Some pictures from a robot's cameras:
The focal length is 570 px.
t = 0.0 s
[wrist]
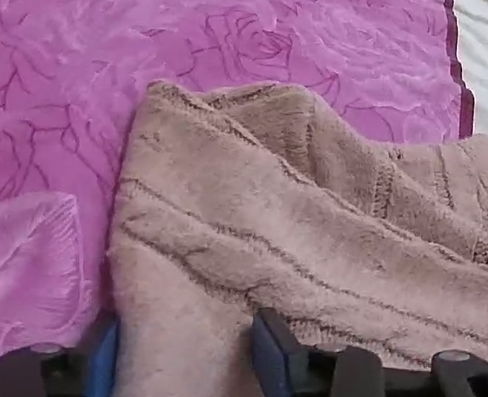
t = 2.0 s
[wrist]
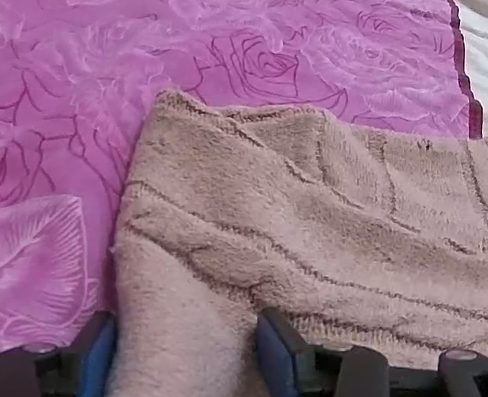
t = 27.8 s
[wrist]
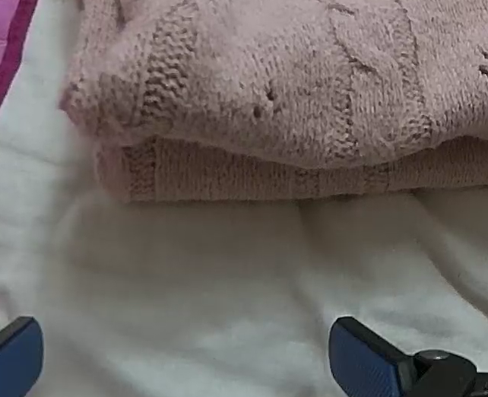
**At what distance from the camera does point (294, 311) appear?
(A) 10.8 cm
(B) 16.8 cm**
(B)

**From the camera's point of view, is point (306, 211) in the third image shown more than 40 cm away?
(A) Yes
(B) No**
(B)

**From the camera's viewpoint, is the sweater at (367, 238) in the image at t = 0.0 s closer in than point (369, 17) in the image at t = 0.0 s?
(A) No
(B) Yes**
(B)

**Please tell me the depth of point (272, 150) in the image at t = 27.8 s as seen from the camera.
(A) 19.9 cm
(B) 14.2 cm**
(B)

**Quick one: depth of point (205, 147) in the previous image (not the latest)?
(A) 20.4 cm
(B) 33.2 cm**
(A)

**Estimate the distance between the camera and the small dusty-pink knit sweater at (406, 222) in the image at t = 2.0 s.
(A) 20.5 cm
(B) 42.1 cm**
(A)

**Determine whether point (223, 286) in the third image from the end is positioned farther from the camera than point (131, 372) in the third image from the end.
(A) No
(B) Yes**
(B)

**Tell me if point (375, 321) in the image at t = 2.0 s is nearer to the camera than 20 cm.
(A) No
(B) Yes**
(B)

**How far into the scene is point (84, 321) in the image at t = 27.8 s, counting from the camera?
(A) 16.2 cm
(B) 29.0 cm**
(A)

